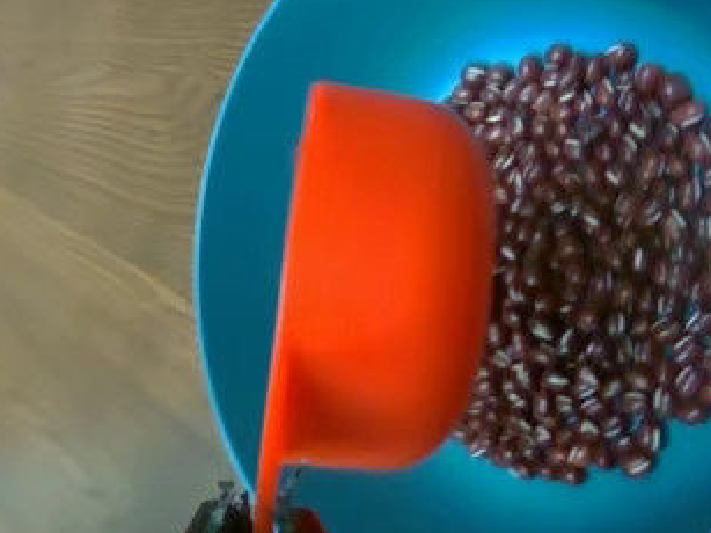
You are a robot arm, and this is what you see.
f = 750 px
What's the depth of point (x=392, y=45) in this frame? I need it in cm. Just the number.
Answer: 22.1
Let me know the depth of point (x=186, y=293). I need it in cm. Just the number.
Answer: 42.8
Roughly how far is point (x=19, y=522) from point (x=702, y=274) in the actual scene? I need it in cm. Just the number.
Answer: 60.5
